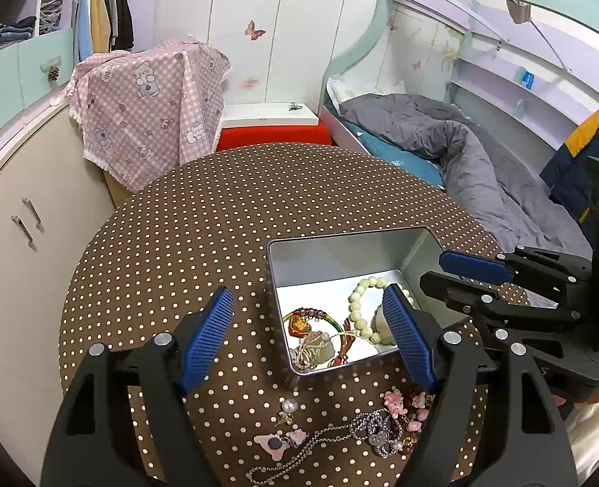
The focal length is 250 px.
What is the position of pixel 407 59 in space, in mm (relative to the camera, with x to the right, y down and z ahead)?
(786, -1317, 1331)

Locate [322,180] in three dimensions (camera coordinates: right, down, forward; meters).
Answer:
(0.032, -0.089, 0.344)

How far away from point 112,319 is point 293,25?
1620mm

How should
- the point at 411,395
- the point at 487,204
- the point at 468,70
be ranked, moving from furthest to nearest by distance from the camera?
the point at 468,70, the point at 487,204, the point at 411,395

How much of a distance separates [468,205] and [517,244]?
23.0 centimetres

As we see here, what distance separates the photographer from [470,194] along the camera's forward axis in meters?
0.703

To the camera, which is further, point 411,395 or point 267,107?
point 267,107

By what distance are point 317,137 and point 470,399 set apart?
146.1 cm

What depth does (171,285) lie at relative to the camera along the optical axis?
0.208 meters

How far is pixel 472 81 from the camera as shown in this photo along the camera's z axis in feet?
4.250

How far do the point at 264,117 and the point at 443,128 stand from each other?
3.046ft

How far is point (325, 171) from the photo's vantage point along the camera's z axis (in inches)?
14.12

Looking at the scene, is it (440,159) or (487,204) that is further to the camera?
(440,159)

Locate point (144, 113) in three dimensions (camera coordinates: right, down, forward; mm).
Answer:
(-546, -436, 662)

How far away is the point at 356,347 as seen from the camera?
0.190 meters

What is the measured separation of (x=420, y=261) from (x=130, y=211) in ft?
1.085

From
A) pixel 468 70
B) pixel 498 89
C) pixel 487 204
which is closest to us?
pixel 487 204

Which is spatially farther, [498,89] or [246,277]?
[498,89]

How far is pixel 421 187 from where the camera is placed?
1.228 ft

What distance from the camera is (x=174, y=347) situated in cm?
7.2

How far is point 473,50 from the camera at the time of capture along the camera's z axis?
116.2cm

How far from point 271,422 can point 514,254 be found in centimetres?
21.3

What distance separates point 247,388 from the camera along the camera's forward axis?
0.527 feet
